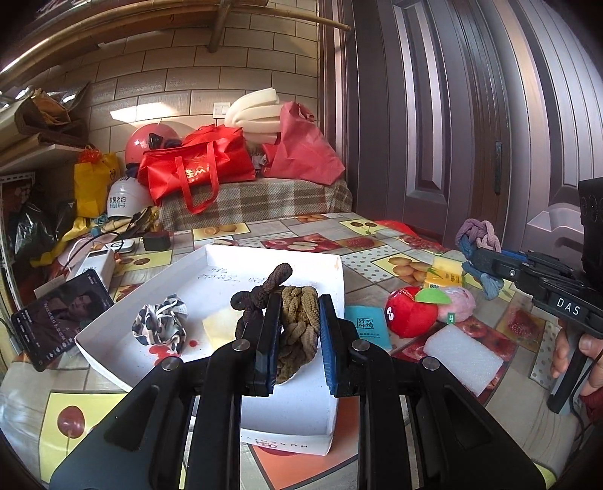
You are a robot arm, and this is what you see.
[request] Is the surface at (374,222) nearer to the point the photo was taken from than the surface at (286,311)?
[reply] Nope.
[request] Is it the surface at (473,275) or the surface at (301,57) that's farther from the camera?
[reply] The surface at (301,57).
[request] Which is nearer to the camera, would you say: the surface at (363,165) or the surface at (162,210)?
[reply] The surface at (162,210).
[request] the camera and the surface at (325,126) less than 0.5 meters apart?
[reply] Nope.
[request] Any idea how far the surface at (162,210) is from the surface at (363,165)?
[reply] 0.794 meters.
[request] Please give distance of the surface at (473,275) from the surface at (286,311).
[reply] 0.156 meters.
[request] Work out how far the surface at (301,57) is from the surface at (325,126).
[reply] 0.501 meters.
